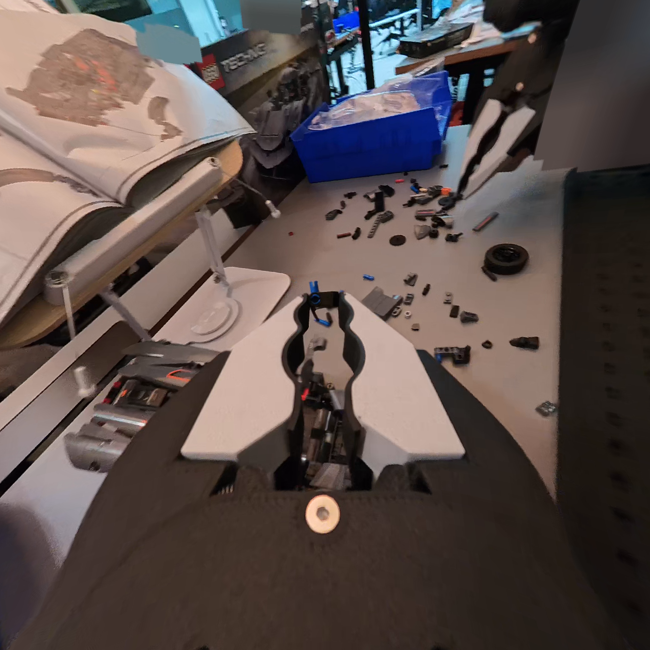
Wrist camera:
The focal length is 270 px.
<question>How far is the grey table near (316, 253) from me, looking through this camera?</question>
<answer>45.1 centimetres</answer>
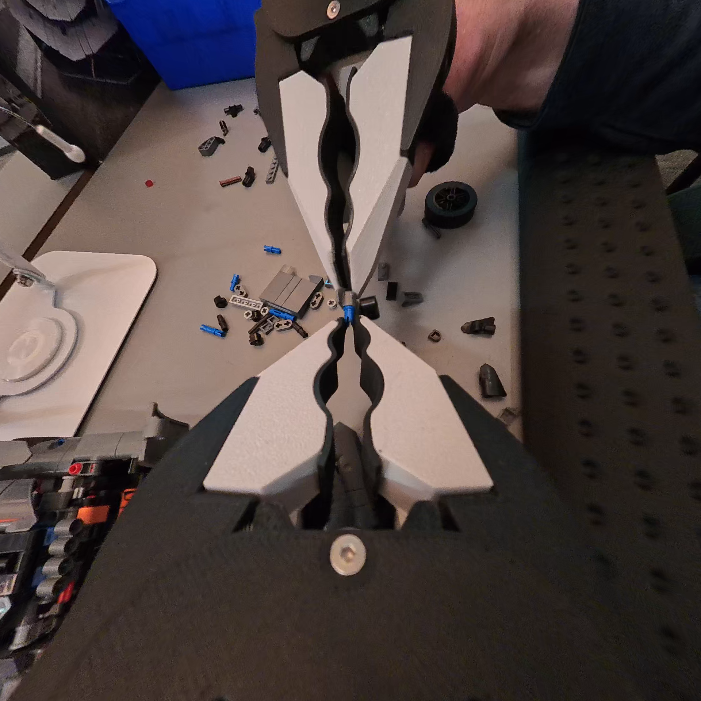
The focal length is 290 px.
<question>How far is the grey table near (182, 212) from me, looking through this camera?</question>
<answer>32.2 centimetres</answer>
